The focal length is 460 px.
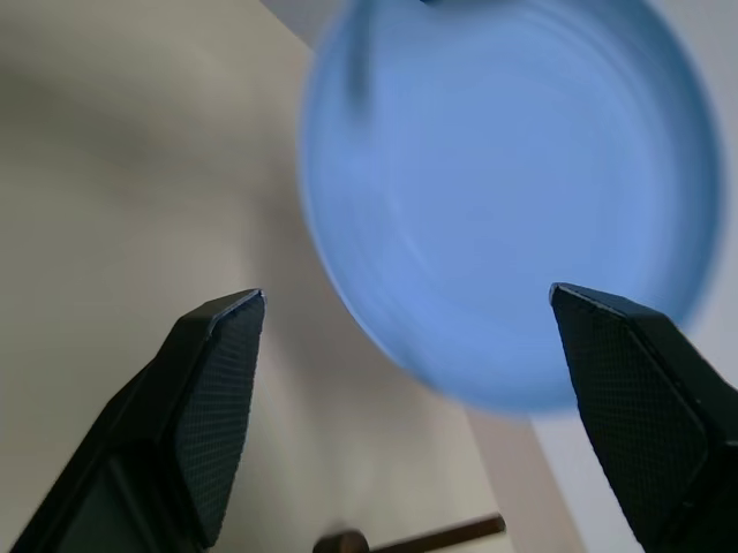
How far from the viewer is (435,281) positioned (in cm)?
18.2

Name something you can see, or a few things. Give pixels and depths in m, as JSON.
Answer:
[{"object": "blue plate", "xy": [506, 219], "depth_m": 0.191}]

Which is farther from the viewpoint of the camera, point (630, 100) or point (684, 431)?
point (630, 100)

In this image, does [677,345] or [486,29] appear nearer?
[677,345]

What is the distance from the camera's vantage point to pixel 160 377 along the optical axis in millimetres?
65

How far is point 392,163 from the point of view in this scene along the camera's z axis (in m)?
0.186

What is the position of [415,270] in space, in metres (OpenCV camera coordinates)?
(0.021, -0.003, 0.181)

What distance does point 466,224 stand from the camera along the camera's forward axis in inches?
7.27

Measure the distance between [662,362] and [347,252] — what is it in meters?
0.117

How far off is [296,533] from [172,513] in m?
0.178

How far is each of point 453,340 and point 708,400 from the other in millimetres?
126

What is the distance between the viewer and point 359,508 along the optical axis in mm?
254

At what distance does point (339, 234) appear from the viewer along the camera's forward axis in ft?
0.557

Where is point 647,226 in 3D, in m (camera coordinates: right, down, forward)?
(0.130, -0.023, 0.206)

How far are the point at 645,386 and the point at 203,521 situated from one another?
70mm

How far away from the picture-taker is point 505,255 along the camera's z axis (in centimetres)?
18.6

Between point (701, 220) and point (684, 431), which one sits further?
point (701, 220)

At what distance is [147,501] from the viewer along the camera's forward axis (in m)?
0.059
